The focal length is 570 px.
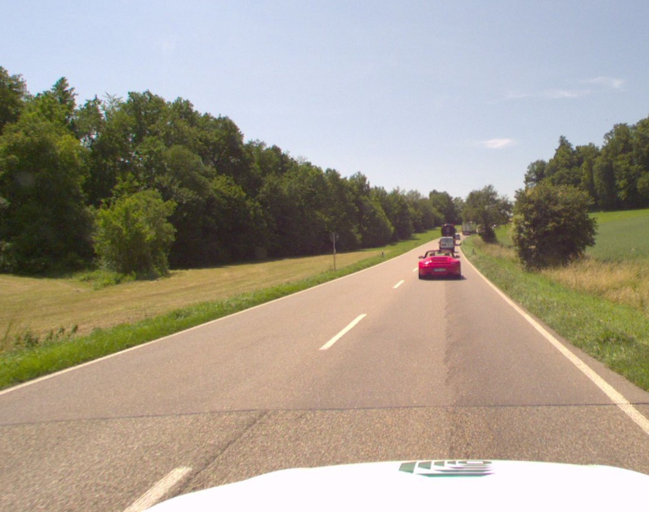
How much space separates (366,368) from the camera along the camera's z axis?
725 cm

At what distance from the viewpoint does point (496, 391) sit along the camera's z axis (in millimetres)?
5684

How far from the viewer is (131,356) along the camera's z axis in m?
9.89

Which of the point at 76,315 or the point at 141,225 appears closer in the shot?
the point at 76,315

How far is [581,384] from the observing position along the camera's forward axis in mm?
5735

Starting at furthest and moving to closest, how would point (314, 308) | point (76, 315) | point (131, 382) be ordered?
1. point (76, 315)
2. point (314, 308)
3. point (131, 382)

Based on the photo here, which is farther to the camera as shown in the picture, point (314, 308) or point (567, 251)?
point (567, 251)

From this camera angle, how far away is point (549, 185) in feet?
112

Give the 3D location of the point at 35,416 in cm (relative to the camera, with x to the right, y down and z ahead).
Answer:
(-277, 158, 645)

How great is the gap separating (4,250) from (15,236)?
92.1 inches

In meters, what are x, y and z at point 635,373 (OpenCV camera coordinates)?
(3.46, 1.30, 5.80)

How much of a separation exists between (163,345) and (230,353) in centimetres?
208

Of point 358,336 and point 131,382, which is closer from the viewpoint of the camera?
point 131,382

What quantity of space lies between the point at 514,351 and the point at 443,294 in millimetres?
9333

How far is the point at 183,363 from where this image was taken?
8.83 meters

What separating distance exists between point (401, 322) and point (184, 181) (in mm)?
76599

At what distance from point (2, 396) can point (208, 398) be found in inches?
108

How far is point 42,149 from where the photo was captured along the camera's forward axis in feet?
207

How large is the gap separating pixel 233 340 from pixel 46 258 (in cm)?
5244

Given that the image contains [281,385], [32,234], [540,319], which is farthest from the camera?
[32,234]

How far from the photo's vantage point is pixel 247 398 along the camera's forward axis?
6247 millimetres

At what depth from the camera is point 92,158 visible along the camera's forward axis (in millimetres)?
80572

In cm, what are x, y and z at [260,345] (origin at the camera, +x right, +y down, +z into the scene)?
(-92, 144, 975)
